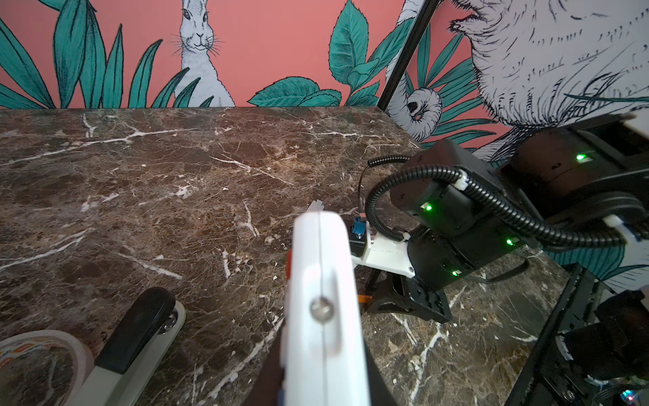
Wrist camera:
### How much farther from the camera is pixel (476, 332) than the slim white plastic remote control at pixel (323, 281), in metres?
0.289 metres

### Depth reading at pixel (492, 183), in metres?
0.177 metres

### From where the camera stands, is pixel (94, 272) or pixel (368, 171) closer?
pixel (94, 272)

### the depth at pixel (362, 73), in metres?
0.783 metres

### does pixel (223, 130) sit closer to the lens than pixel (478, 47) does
yes

